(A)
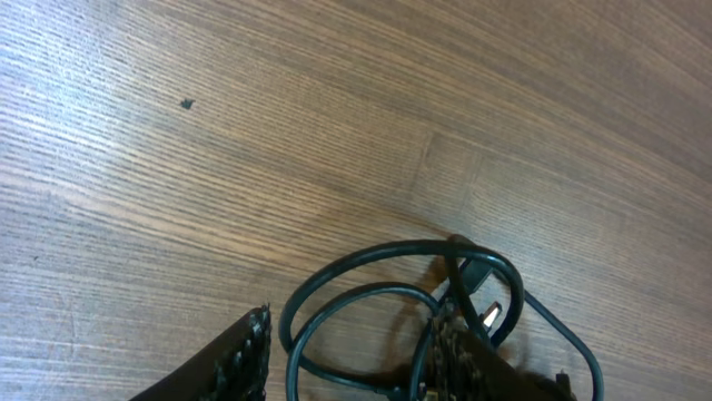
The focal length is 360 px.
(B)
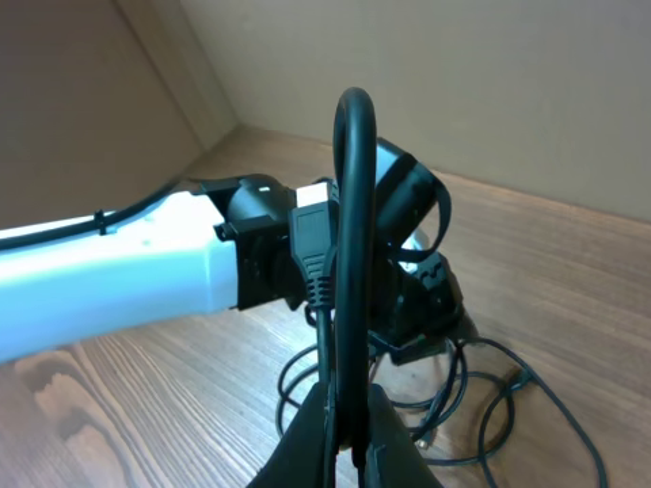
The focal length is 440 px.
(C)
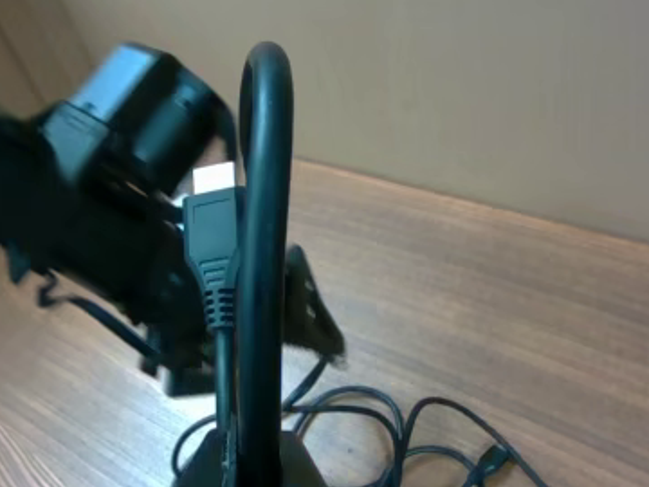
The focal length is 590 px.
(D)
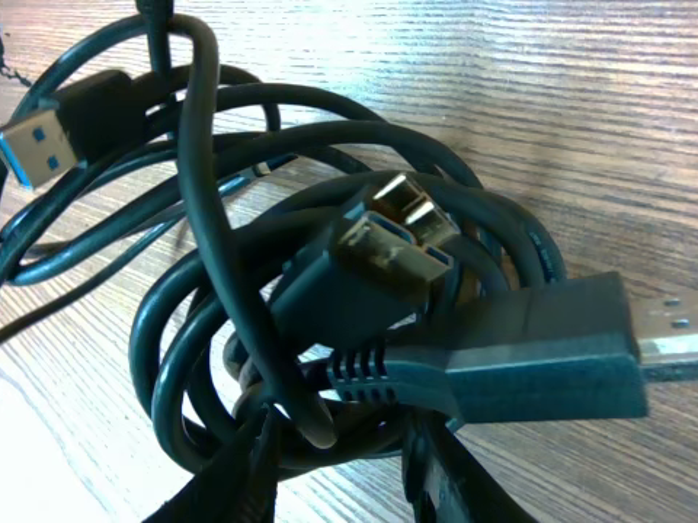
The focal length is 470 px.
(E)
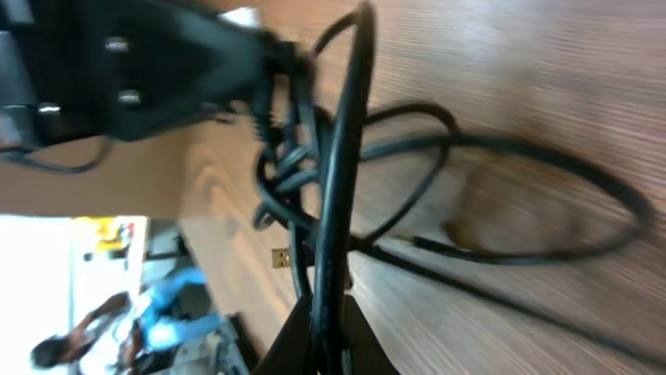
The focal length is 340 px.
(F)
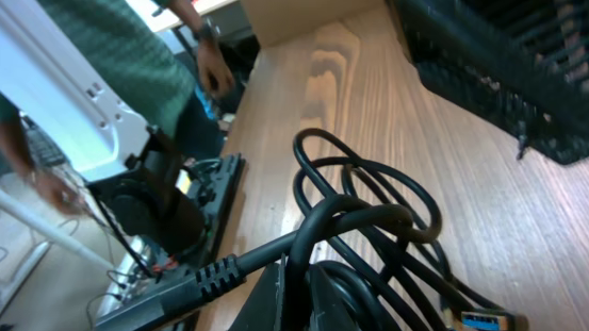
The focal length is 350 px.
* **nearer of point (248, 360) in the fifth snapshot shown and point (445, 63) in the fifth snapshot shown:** point (445, 63) in the fifth snapshot shown
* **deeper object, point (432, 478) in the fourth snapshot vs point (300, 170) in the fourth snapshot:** point (300, 170) in the fourth snapshot
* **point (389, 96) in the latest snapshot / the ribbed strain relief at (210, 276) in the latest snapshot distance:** 44.6 centimetres
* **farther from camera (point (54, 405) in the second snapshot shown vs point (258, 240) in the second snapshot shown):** point (54, 405) in the second snapshot shown
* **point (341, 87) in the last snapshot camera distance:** 56.1 centimetres
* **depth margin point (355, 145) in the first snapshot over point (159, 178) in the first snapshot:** 2.7 centimetres
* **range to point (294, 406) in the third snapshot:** 56.1 centimetres
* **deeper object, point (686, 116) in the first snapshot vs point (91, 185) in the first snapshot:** point (686, 116) in the first snapshot
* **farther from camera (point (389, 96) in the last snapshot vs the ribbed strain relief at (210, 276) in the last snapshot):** point (389, 96) in the last snapshot
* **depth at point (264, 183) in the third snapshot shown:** 8.2 centimetres
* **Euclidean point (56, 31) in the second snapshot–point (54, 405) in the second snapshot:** 60.3 centimetres
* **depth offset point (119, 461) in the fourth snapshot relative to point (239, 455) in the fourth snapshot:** 20.6 centimetres
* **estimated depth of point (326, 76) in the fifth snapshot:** 34.1 centimetres
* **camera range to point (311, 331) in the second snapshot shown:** 59.9 centimetres
